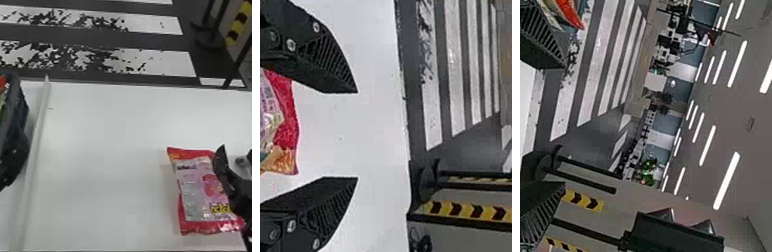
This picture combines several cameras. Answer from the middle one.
- Camera-to-surface at 336,29 range?
- ~1.5 feet.
- What's the depth to the surface at 481,143?
- ~14.5 feet.
- Report the point-to-point distance between the surface at 411,204 and the surface at 499,132.
- ~14.6 feet.
